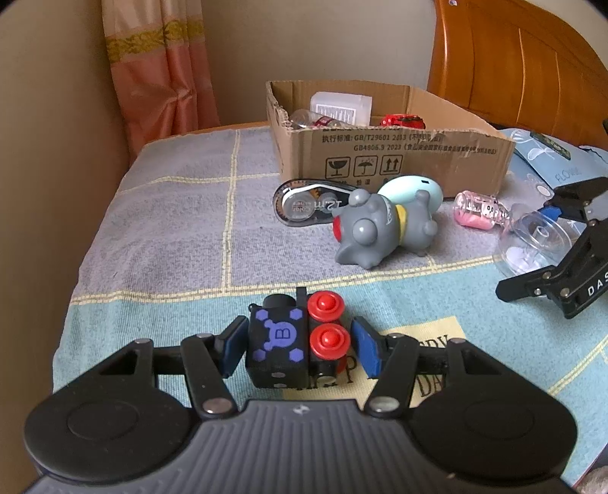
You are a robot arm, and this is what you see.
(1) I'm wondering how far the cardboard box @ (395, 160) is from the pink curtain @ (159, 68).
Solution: 53.9 cm
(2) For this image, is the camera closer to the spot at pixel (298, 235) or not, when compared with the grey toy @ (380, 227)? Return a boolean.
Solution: False
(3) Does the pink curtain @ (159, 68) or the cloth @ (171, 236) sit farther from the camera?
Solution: The pink curtain
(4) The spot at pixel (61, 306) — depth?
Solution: 34.8 cm
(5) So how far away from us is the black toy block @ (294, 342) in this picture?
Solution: 12.2 cm
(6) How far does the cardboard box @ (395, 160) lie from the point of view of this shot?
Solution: 21.6 cm
